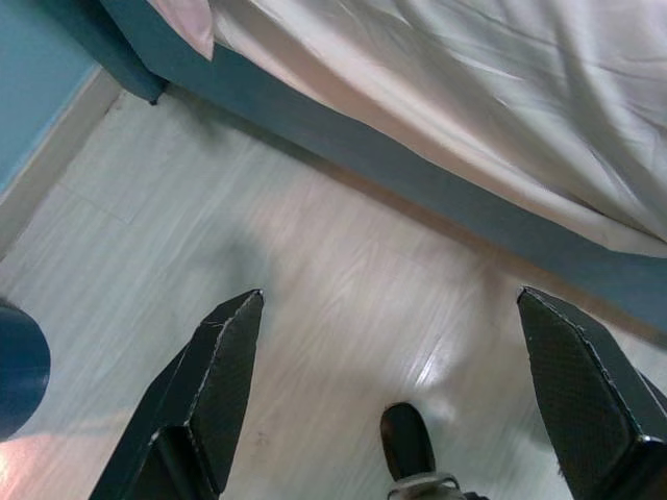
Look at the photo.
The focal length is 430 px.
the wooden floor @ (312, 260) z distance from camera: 27.4 inches
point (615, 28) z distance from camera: 9.3 inches
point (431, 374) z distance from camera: 25.5 inches
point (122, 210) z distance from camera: 29.0 inches
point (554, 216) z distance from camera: 14.8 inches
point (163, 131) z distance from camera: 30.2 inches
